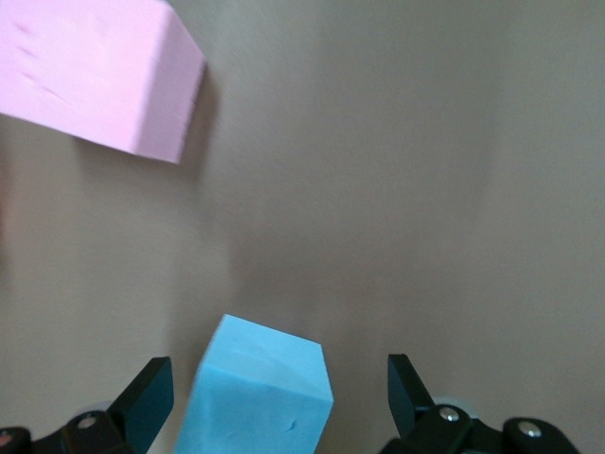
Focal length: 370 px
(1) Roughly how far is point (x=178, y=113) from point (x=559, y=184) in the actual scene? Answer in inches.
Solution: 8.6 inches
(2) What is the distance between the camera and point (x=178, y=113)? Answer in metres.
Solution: 0.183 metres
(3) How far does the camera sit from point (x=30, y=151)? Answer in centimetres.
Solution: 20.0 centimetres
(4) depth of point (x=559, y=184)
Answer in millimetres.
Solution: 215 millimetres
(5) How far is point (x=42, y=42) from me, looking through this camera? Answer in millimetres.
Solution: 141 millimetres
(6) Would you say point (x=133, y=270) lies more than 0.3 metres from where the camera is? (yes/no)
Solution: No
